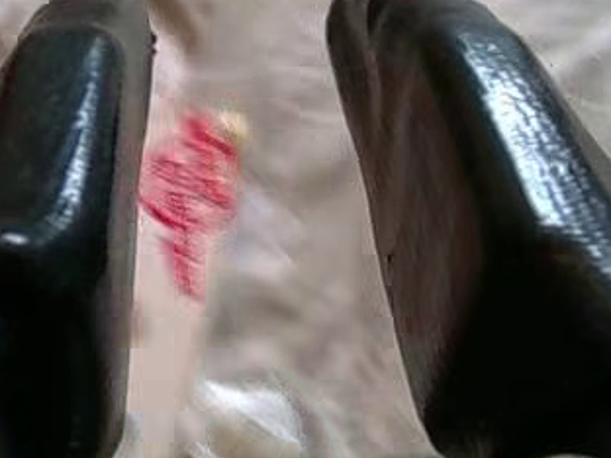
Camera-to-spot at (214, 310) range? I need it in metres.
0.269 metres

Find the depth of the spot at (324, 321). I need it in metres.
0.278 metres

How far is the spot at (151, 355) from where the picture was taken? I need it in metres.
0.252 metres

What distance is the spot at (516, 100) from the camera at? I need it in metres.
0.067 metres

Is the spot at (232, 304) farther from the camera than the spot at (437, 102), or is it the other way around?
the spot at (232, 304)

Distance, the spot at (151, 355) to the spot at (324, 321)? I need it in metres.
0.061 metres

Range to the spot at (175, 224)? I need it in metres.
0.274 metres

